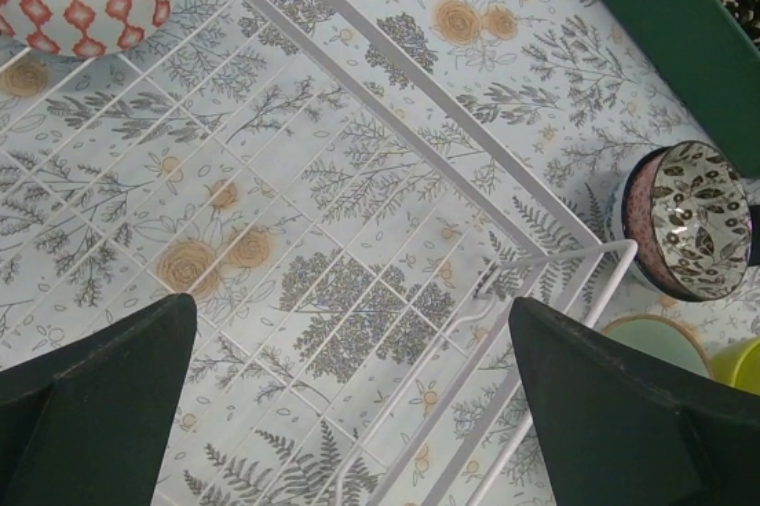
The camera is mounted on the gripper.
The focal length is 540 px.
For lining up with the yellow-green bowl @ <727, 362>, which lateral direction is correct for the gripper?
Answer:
Right.
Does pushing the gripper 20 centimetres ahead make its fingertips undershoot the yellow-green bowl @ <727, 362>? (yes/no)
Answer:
No.
